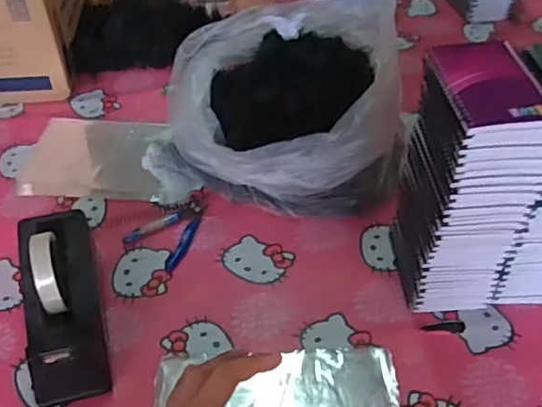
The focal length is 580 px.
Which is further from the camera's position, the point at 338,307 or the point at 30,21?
the point at 30,21

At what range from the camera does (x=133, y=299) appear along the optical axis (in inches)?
28.14

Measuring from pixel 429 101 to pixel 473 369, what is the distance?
297 mm

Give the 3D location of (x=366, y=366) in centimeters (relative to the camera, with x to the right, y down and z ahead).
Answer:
(10.6, 18.1, 64.4)

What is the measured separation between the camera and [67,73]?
998 mm

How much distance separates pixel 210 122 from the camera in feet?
2.655

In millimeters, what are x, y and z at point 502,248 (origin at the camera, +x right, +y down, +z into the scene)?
(245, 48, 621)

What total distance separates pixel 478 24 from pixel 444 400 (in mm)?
858

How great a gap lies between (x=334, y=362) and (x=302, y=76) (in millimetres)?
365

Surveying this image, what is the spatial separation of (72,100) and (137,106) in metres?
0.119

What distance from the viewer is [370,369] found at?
0.641m

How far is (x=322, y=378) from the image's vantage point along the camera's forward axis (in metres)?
0.633

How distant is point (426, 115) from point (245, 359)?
1.120 ft

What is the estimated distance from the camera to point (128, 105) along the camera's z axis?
3.340 feet

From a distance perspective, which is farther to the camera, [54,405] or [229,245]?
[229,245]

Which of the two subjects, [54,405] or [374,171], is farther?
[374,171]

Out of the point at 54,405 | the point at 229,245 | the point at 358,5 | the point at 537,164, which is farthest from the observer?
the point at 358,5

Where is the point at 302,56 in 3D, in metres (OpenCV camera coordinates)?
(0.042, -0.193, 0.784)

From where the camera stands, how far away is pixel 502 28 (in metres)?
1.222

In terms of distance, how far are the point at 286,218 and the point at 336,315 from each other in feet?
0.546

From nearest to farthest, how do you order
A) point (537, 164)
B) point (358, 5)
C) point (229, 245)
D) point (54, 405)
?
point (537, 164), point (54, 405), point (229, 245), point (358, 5)

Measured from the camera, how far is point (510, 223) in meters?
0.598

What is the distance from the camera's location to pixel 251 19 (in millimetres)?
908
